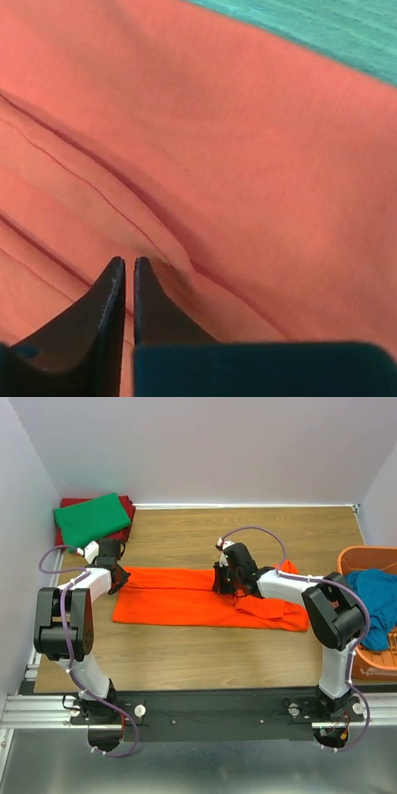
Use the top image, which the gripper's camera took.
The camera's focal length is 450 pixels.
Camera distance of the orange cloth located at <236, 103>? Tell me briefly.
Looks like 14.8 cm.
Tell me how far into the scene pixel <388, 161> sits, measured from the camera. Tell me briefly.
The depth is 13.7 cm.
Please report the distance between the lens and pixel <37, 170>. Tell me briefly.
Maybe 15.9 cm.
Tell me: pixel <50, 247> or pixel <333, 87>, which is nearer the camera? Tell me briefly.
It looks like pixel <333, 87> is nearer.
